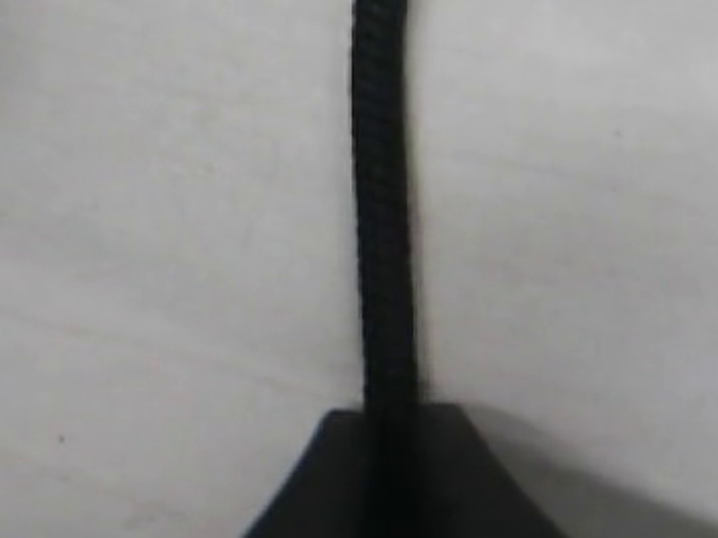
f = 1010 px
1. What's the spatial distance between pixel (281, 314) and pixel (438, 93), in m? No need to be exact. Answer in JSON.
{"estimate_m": 0.03}
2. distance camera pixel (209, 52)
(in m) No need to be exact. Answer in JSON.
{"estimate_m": 0.13}
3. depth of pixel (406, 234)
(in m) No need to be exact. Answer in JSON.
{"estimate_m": 0.12}
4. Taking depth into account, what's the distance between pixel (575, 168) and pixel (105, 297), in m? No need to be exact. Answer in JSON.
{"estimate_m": 0.06}
